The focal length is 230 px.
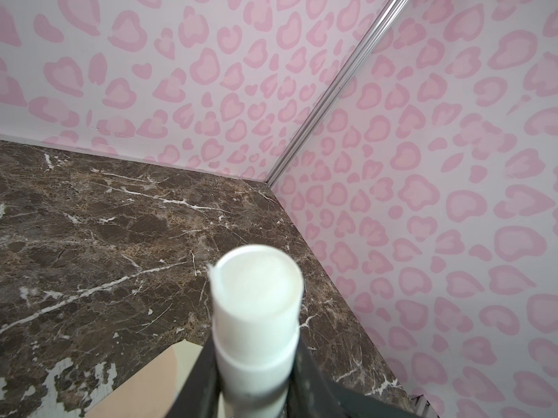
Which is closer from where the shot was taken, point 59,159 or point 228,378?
point 228,378

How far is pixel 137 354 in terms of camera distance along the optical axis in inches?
11.47

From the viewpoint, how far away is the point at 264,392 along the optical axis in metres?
0.07

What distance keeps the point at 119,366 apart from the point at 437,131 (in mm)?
773

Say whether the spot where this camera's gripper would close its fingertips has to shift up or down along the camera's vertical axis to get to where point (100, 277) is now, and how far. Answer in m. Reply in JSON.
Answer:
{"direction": "down", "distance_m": 0.045}

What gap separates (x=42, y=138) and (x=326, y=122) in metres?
0.75

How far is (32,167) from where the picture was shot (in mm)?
358

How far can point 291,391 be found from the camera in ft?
0.25

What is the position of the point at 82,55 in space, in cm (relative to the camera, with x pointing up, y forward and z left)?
(25.5, 37.7, 34.8)

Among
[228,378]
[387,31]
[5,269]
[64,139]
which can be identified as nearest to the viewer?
[228,378]

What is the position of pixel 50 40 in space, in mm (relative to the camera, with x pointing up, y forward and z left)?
(259, 340, 374)

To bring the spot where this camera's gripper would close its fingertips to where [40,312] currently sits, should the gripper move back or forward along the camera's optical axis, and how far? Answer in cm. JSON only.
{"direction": "forward", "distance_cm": 15.9}

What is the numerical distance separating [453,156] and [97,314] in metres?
0.77

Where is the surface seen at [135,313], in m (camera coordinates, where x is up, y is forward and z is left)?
(-0.142, 0.320, 0.210)

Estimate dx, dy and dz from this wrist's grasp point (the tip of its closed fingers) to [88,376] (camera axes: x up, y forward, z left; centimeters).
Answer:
(-13.0, 15.3, 20.8)

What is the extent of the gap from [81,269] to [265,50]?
57.3 centimetres

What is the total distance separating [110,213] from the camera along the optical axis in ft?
1.29

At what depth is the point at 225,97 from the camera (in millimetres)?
590

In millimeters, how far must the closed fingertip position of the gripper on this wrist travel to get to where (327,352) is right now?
487

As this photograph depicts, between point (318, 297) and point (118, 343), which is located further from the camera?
point (318, 297)

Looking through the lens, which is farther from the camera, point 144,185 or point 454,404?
point 454,404

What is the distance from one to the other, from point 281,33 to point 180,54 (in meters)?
0.25

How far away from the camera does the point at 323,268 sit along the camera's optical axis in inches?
28.51

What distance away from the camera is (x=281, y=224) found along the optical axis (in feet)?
2.44

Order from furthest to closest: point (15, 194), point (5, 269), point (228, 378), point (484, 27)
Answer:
1. point (484, 27)
2. point (15, 194)
3. point (5, 269)
4. point (228, 378)

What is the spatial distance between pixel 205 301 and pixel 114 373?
15.9cm

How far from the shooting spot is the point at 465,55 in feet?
1.96
